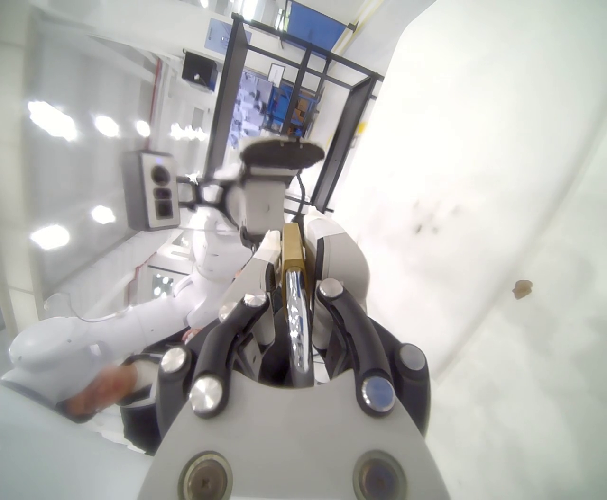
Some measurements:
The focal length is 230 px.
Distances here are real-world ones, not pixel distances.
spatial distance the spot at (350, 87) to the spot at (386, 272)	5 ft
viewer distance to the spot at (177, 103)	16 ft
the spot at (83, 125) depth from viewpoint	12 ft
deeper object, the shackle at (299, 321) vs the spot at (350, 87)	The spot at (350, 87)
